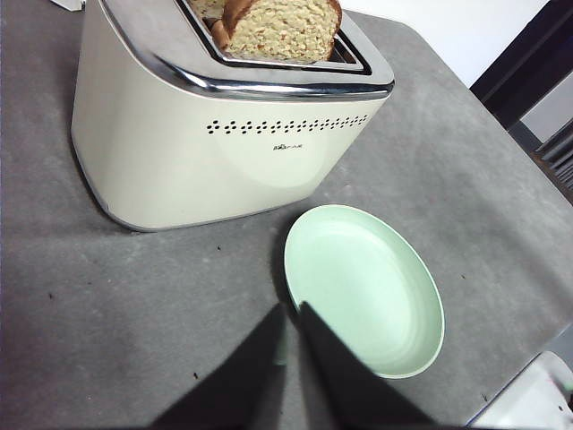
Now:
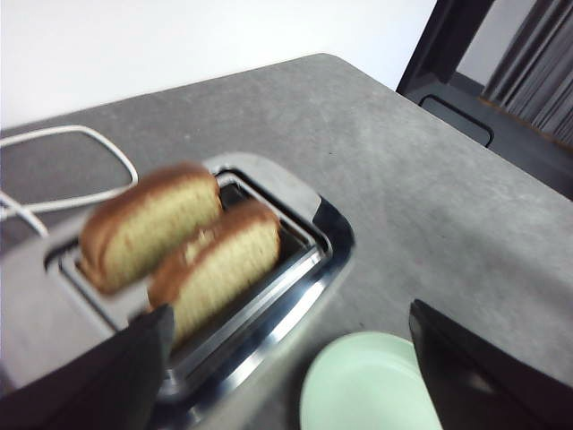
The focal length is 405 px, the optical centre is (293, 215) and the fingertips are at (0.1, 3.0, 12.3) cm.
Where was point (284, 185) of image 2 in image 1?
[349, 26]
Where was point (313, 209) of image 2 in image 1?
[368, 50]
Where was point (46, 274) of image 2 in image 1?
out of view
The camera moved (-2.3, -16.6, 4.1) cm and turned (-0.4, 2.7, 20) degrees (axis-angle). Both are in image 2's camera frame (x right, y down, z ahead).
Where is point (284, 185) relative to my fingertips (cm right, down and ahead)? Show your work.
Same point in image 1: (349, 26)
Lens distortion: small
With the camera's turn undone = (349, 26) rotated by (0.4, -2.7, -20) degrees = (262, 18)
Shift in y = 18 - 185 = -167 px
Pixels from centre = 18 - 215 = -197 px
Depth = (focal length * move down - pixels from centre * move ahead) / shift = (405 * (-16.6) - (-197) * 4.1) / (-167) = (-6723 - (-807.7)) / (-167) = -5915.3 / (-167) = 35.4 cm
Right of the camera = (x - centre x) * depth / focal length = (284 - 293) * 35.4 / 405 = -0.8 cm
Down from the camera = (y - centre y) * depth / focal length = (185 - 215) * 35.4 / 405 = -2.6 cm
From the fingertips = (right, down, depth) - fingertips = (-0.8, -2.6, 35.4) - (0.1, 3.0, 12.3) = (-0.9, -5.6, 23.1) cm
Would the fingertips close on that exact spot? no
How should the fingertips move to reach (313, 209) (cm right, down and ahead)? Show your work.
Same point in image 1: (368, 50)
Lens distortion: small
With the camera's turn undone = (368, 50) rotated by (0.4, -2.7, -20) degrees = (288, 35)
Shift in y = 35 - 209 = -174 px
Pixels from centre = 35 - 215 = -180 px
Depth = (focal length * move down - pixels from centre * move ahead) / shift = (405 * (-16.6) - (-180) * 4.1) / (-174) = (-6723 - (-738)) / (-174) = -5985 / (-174) = 34.4 cm
Right of the camera = (x - centre x) * depth / focal length = (313 - 293) * 34.4 / 405 = 1.7 cm
Down from the camera = (y - centre y) * depth / focal length = (209 - 215) * 34.4 / 405 = -0.5 cm
From the fingertips = (right, down, depth) - fingertips = (1.7, -0.5, 34.4) - (0.1, 3.0, 12.3) = (1.6, -3.5, 22.1) cm
Would the fingertips close on that exact spot? no
